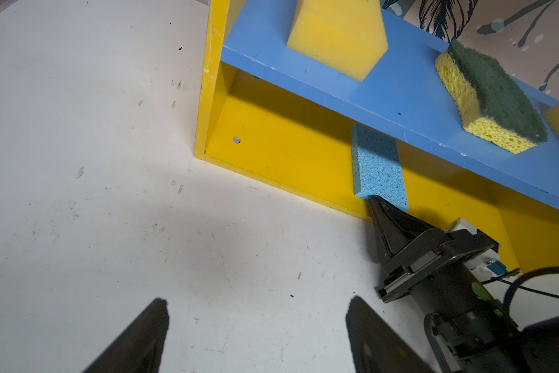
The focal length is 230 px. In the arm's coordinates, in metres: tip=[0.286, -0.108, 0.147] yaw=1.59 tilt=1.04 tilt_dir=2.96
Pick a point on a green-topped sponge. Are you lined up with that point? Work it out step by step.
Green-topped sponge: pixel (499, 115)
Going straight down, the gripper lands at: (209, 316)
Gap right in the image: about 0.204 m
Gap up in the image: about 0.132 m
Image right, in the arm's axes = (cos(yaw), sin(yaw)) = (cos(1.59), sin(1.59)) = (-0.019, 1.000)
Image up, in the arm's axes = (-sin(yaw), cos(yaw)) = (-1.000, -0.019)
Move = gap right * image right + gap up * image up = 0.204 * (-0.019, 1.000) + 0.132 * (-1.000, -0.019) = (-0.136, 0.201) m
New position = tip + move = (0.286, -0.108) + (-0.136, 0.201) = (0.150, 0.093) m
Length of the move = sqrt((-0.136)^2 + 0.201^2) = 0.243 m
Lined up (within 0.02 m)? 0.243 >= 0.02, so no
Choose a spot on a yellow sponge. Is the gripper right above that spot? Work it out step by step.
Yellow sponge: pixel (337, 35)
Going straight down, the gripper lands at: (209, 316)
Gap right in the image: about 0.054 m
Gap up in the image: about 0.167 m
Image right, in the arm's axes = (cos(yaw), sin(yaw)) = (cos(1.59), sin(1.59)) = (-0.019, 1.000)
Image up, in the arm's axes = (-sin(yaw), cos(yaw)) = (-1.000, -0.019)
Move = gap right * image right + gap up * image up = 0.054 * (-0.019, 1.000) + 0.167 * (-1.000, -0.019) = (-0.168, 0.051) m
New position = tip + move = (0.286, -0.108) + (-0.168, 0.051) = (0.118, -0.057) m
Length of the move = sqrt((-0.168)^2 + 0.051^2) = 0.176 m
Lined up (within 0.02 m)? 0.176 >= 0.02, so no
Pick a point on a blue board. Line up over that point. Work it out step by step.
Blue board: pixel (400, 101)
Going straight down, the gripper lands at: (209, 316)
Gap right in the image: about 0.130 m
Gap up in the image: about 0.149 m
Image right, in the arm's axes = (cos(yaw), sin(yaw)) = (cos(1.59), sin(1.59)) = (-0.019, 1.000)
Image up, in the arm's axes = (-sin(yaw), cos(yaw)) = (-1.000, -0.019)
Move = gap right * image right + gap up * image up = 0.130 * (-0.019, 1.000) + 0.149 * (-1.000, -0.019) = (-0.151, 0.127) m
New position = tip + move = (0.286, -0.108) + (-0.151, 0.127) = (0.135, 0.019) m
Length of the move = sqrt((-0.151)^2 + 0.127^2) = 0.197 m
Lined up before moving (within 0.02 m)? 0.197 >= 0.02, so no
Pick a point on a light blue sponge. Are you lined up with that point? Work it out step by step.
Light blue sponge: pixel (378, 175)
Going straight down, the gripper lands at: (209, 316)
Gap right in the image: about 0.215 m
Gap up in the image: about 0.161 m
Image right, in the arm's axes = (cos(yaw), sin(yaw)) = (cos(1.59), sin(1.59)) = (-0.019, 1.000)
Image up, in the arm's axes = (-sin(yaw), cos(yaw)) = (-1.000, -0.019)
Move = gap right * image right + gap up * image up = 0.215 * (-0.019, 1.000) + 0.161 * (-1.000, -0.019) = (-0.165, 0.212) m
New position = tip + move = (0.286, -0.108) + (-0.165, 0.212) = (0.121, 0.104) m
Length of the move = sqrt((-0.165)^2 + 0.212^2) = 0.269 m
Lined up (within 0.02 m)? 0.269 >= 0.02, so no
